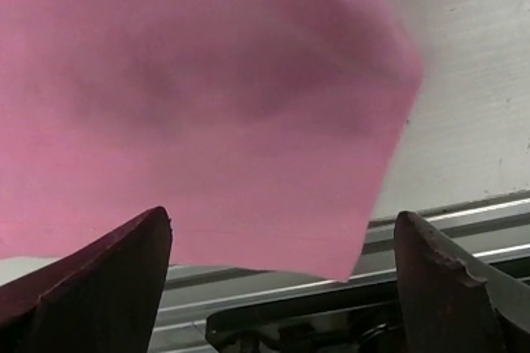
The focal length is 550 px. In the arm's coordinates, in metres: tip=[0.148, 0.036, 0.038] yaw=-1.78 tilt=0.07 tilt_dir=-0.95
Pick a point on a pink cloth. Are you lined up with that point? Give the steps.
Pink cloth: pixel (121, 16)
Spot straight below the gripper: (279, 141)
Offset right in the picture ≈ -0.037 m
Offset up in the picture ≈ 0.046 m
Picture right, in the arm's axes = (cos(yaw), sin(yaw)) = (cos(-1.78), sin(-1.78)) = (-0.208, -0.978)
Picture up, in the arm's axes = (-sin(yaw), cos(yaw)) = (0.978, -0.208)
Move = offset right × picture right + offset up × picture up = -0.037 × (-0.208, -0.978) + 0.046 × (0.978, -0.208) = (0.053, 0.027) m
Goal = tip + move = (0.148, 0.036) + (0.053, 0.027) = (0.201, 0.063) m
Distance to move = √(0.053² + 0.027²) = 0.059 m
Lined up (within 0.02 m)? 0.059 ≥ 0.02, so no
